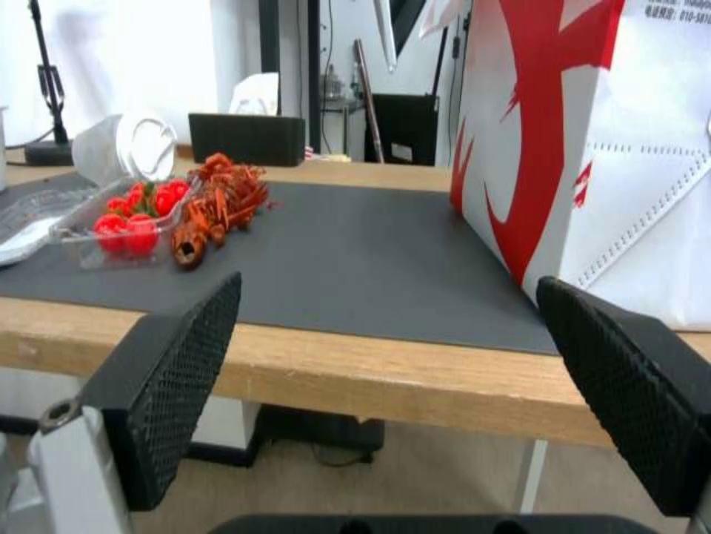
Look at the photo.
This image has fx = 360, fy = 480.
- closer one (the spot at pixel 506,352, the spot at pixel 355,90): spot at pixel 506,352
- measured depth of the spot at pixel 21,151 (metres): 0.77
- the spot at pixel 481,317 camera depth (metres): 0.26
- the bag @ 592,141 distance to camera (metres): 0.22
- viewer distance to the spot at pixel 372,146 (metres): 2.77
